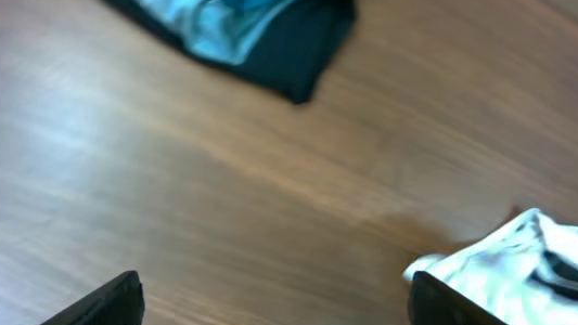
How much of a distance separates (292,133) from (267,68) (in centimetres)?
7.0

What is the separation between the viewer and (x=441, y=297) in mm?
78

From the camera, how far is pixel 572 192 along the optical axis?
459mm

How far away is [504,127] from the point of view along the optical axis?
44.0cm

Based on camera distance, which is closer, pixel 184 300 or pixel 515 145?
pixel 184 300

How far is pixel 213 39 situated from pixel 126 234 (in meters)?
0.187

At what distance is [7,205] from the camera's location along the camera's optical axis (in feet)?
0.925

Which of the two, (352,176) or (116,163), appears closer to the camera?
(116,163)

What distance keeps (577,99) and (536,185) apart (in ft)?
0.475

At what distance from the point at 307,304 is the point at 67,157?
259mm

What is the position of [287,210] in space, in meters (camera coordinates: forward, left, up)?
(0.350, 0.001, -0.048)

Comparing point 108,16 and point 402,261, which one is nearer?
point 108,16

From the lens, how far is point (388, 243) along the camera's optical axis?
1.237ft

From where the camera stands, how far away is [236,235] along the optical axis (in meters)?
0.333

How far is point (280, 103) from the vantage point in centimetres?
36.0

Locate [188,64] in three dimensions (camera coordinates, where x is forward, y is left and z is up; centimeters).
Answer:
(33.8, 9.8, 9.5)

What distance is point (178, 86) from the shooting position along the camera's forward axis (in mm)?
333

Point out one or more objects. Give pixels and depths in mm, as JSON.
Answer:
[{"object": "T-shirt", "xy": [524, 267], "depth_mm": 401}]
